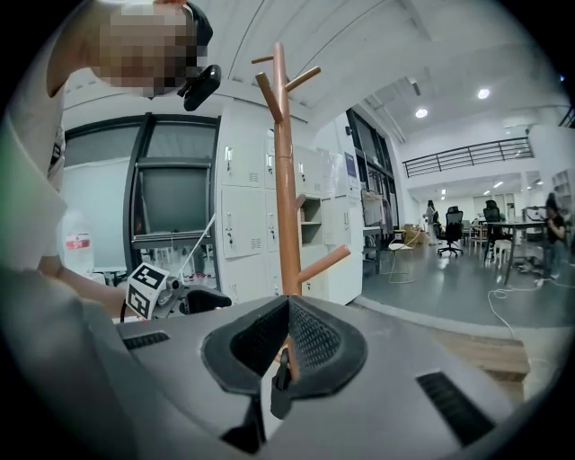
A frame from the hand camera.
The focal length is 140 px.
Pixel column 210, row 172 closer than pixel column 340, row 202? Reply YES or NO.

NO.

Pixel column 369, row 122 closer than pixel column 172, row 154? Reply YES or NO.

NO.

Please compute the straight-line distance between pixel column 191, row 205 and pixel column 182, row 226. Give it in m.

~0.27 m.

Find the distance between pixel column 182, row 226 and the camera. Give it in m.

~1.33 m.

